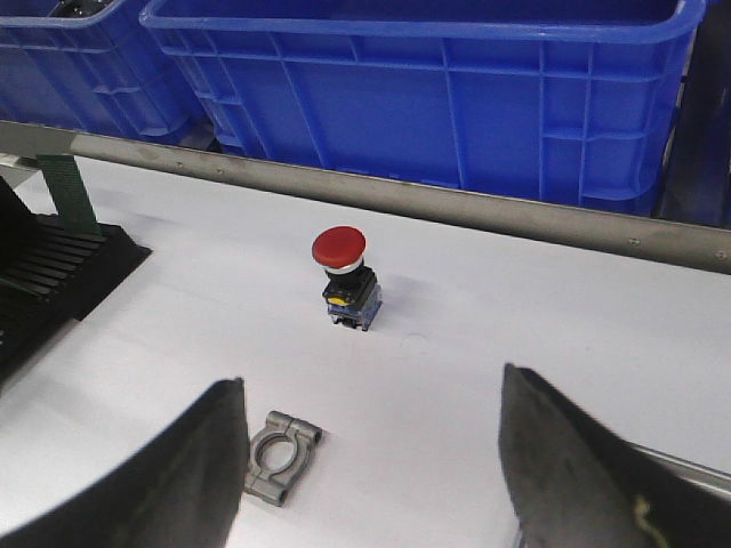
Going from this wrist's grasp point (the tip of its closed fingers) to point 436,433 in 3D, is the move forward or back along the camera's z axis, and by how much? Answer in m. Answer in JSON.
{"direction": "forward", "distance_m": 0.241}

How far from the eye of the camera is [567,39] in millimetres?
331

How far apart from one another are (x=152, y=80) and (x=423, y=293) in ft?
1.180

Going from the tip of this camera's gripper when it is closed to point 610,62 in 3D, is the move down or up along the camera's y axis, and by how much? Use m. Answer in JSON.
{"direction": "up", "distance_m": 0.149}

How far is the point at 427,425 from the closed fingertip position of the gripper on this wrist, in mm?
260

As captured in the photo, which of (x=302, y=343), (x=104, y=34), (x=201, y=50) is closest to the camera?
(x=302, y=343)

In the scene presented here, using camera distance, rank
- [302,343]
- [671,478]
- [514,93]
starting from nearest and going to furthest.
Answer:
[671,478] → [514,93] → [302,343]

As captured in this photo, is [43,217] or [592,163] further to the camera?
[43,217]

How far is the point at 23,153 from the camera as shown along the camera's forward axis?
2.556 ft

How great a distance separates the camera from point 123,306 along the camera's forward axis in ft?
1.628

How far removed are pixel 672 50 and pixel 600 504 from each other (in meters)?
0.323

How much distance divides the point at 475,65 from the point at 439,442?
0.806 ft

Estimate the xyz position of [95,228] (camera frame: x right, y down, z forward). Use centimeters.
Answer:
(-24.3, -2.9, 51.7)

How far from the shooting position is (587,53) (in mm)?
336

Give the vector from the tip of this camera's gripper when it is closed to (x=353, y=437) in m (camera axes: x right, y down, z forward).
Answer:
(-0.009, 0.083, 0.249)

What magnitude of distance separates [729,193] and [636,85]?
0.429 ft

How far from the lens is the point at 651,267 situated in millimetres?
420

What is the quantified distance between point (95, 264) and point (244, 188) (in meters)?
0.166

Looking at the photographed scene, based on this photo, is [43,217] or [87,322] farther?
[43,217]

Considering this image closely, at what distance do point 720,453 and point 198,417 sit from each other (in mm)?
331

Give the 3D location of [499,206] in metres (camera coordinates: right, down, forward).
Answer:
(0.113, -0.045, 0.462)

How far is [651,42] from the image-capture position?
0.310 m

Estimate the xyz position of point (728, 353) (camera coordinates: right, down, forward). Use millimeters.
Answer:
(233, 59, 361)

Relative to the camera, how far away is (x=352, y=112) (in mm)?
463

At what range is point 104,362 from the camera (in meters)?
0.452

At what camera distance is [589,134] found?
0.384 meters

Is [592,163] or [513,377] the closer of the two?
[513,377]
